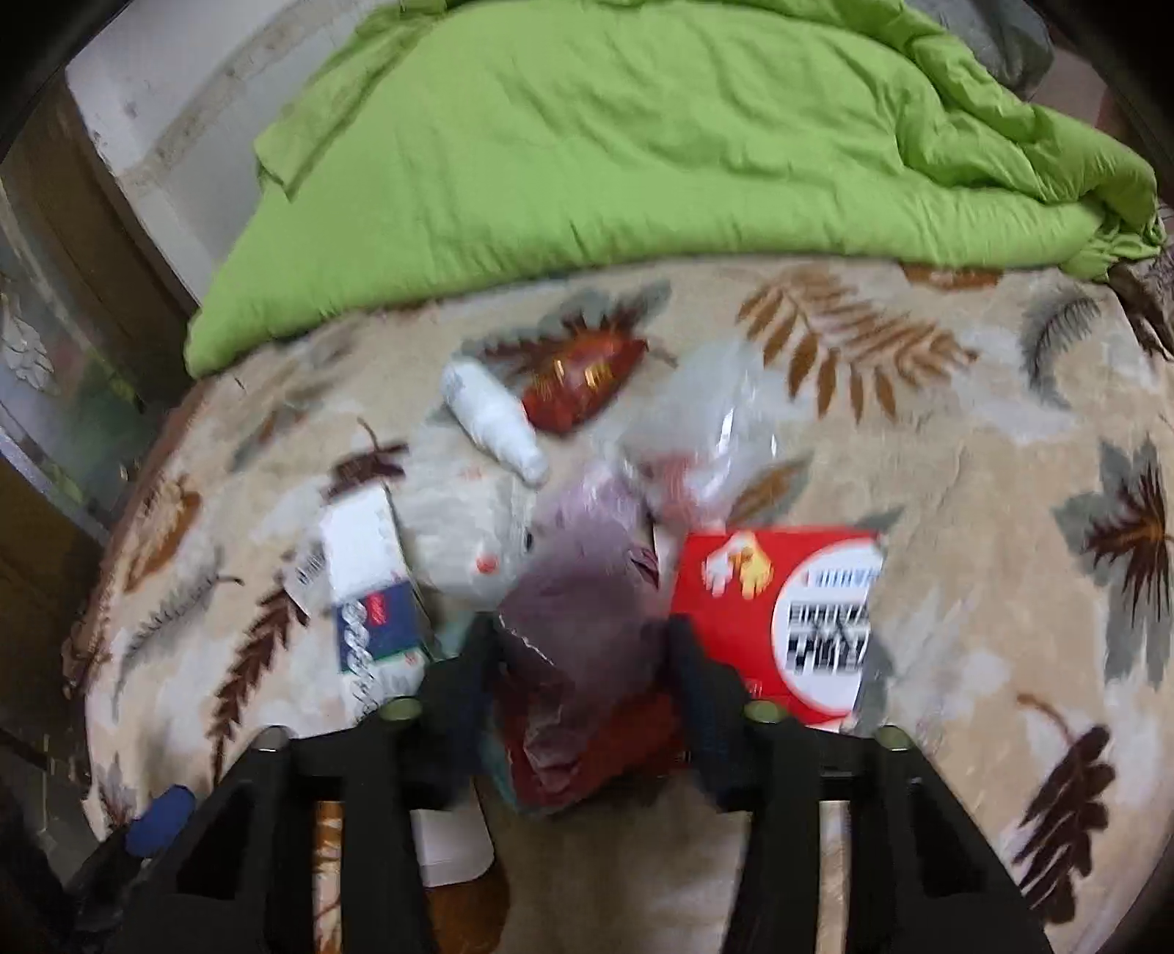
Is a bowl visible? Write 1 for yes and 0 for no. 0
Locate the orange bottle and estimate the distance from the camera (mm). There isn't an orange bottle in this view.
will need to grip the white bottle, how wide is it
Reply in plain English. About 30 millimetres, judging by the image.
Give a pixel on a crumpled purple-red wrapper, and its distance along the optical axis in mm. <579, 623>, 103 millimetres
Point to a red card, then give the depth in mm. <793, 616>, 118 millimetres
